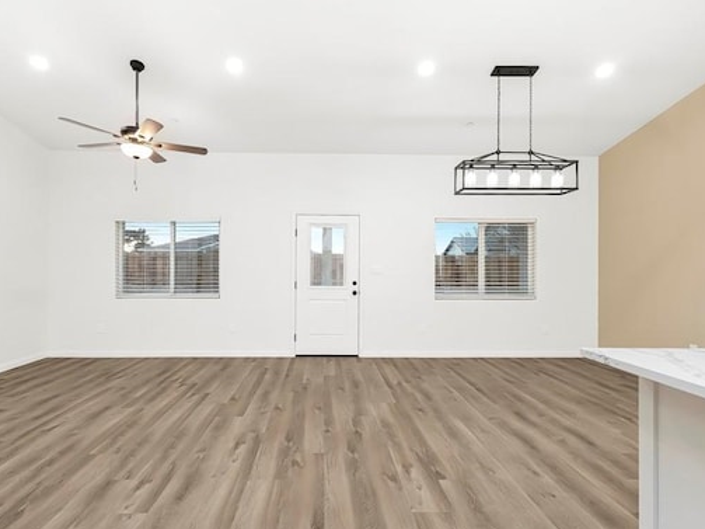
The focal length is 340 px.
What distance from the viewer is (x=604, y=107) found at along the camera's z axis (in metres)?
4.32

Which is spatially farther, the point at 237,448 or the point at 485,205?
the point at 485,205

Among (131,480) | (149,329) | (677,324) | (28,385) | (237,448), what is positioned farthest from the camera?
(149,329)

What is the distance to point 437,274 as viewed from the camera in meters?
5.44

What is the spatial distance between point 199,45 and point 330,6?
50.5 inches

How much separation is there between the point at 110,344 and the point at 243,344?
2.00m

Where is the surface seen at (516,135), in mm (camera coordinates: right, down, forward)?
(2196, -1736, 4841)

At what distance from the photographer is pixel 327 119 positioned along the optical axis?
4396mm

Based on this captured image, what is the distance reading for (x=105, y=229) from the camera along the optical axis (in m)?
4.98

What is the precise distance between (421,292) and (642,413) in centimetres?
375

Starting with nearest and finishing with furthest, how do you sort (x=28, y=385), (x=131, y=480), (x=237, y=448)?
(x=131, y=480), (x=237, y=448), (x=28, y=385)

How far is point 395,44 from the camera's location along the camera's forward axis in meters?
3.24

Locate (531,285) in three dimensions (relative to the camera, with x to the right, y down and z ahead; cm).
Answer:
(276, 34, 549)

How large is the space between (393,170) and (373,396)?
3372 mm

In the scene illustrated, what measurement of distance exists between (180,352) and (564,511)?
16.0 feet

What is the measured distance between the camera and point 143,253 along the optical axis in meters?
5.17

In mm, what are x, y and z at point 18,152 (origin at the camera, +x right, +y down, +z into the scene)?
(-4529, -1514, 4401)

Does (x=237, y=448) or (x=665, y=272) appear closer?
(x=237, y=448)

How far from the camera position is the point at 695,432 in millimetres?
1369

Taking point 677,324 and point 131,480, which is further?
point 677,324

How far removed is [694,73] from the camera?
12.6 ft

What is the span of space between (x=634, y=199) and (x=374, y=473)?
5.00 meters

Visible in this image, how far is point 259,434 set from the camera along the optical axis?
2564 mm
